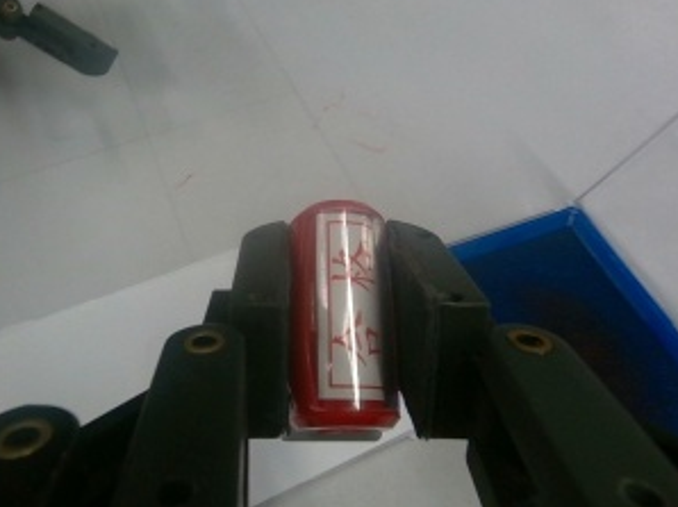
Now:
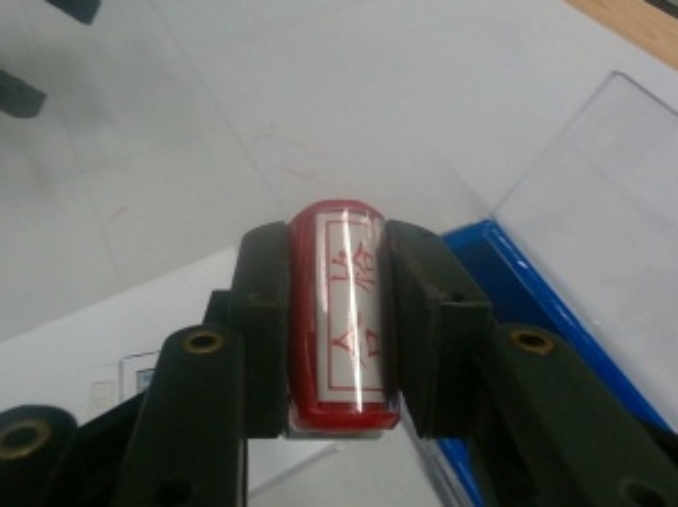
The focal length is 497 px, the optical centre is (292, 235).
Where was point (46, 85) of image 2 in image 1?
[114, 42]
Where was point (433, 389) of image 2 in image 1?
on the gripper
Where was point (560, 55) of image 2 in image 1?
[652, 29]
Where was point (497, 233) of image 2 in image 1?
[583, 221]
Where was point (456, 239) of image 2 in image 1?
[538, 227]
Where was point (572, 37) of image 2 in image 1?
[666, 9]
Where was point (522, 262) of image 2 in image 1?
[609, 254]
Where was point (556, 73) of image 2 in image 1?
[646, 50]
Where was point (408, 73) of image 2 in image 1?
[485, 44]
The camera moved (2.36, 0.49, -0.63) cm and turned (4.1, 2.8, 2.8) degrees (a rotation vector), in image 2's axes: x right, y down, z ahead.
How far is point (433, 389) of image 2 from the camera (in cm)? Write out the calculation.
Match in image 1: it moves with the camera, so can't triangulate
Depth ≈ 7.5 cm
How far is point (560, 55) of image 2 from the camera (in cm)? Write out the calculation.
Match in image 1: (652, 29)
Lens distortion: small
With the camera's turn undone = (652, 29) rotated by (-4.1, -2.8, -2.8) degrees = (598, 60)
Disparity in x = 598 − 560 = 38 px
Pixels from centre = 598 − 292 = 306 px
Depth = (focal length × move right − pixels from centre × move ahead) / disparity = (497 × 2.36 − 306 × (-0.63)) / 38 = (1172.92 − (-192.78)) / 38 = 1365.7 / 38 = 35.9 cm
